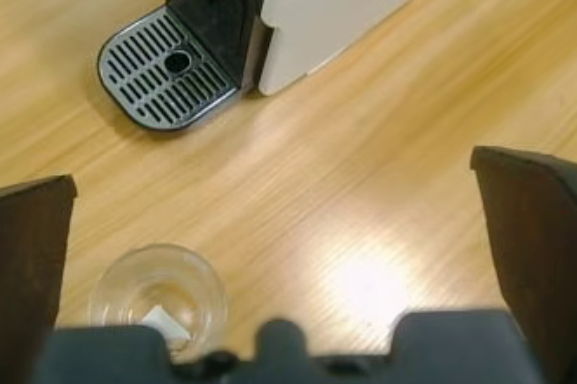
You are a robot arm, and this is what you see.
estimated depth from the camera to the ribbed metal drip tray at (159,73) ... 36 cm
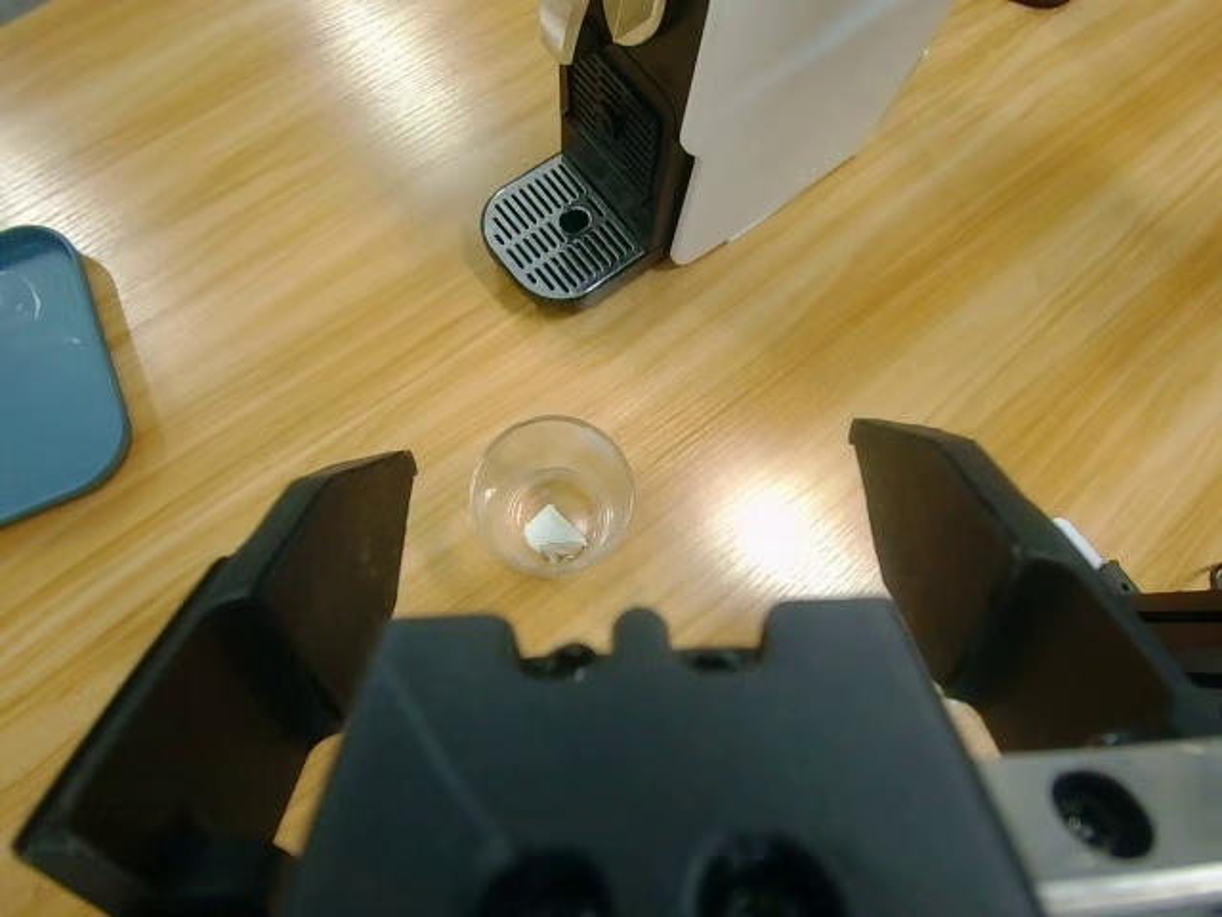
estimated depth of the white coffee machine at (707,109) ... 24 cm
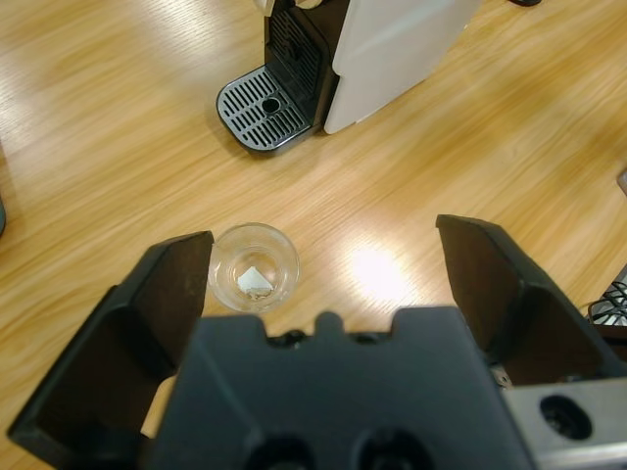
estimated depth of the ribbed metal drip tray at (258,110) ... 30 cm
